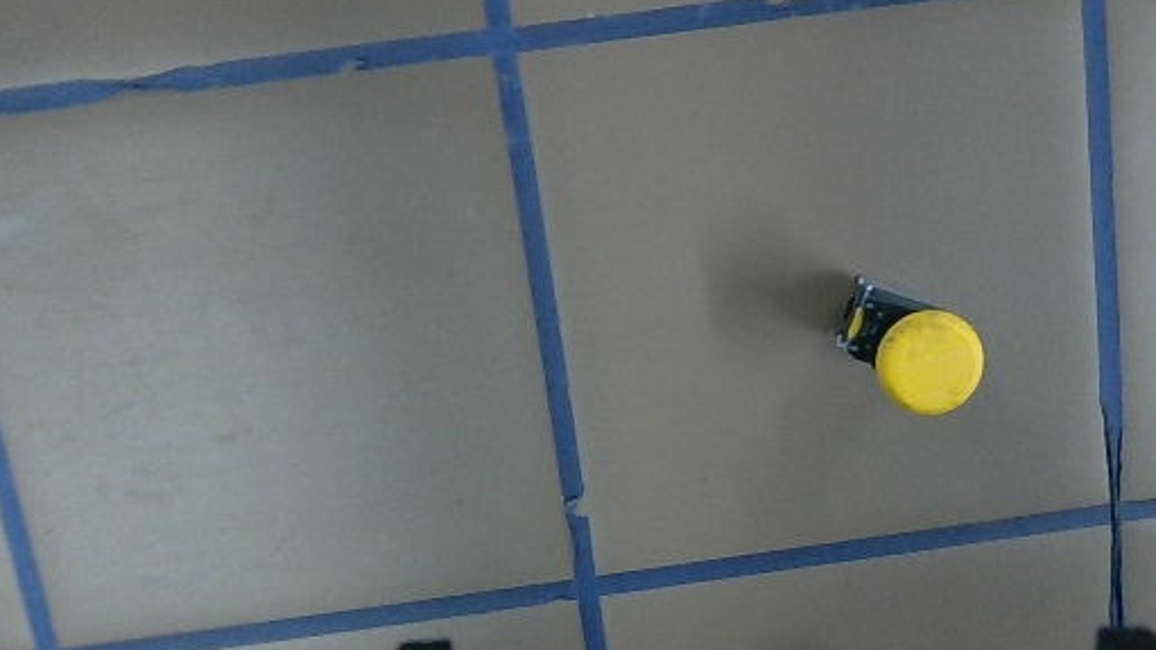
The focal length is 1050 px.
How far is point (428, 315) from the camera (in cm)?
43.6
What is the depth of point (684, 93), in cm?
42.2
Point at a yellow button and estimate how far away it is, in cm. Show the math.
Location: (928, 356)
Endpoints: (876, 362), (982, 362)
Span in the image = 982 − 876 = 106 px
Actual span ≈ 3.7 cm
Distance = focal length × actual span / span in the image = 1050 × 3.7 / 106 = 36.7 cm
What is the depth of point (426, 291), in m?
0.433
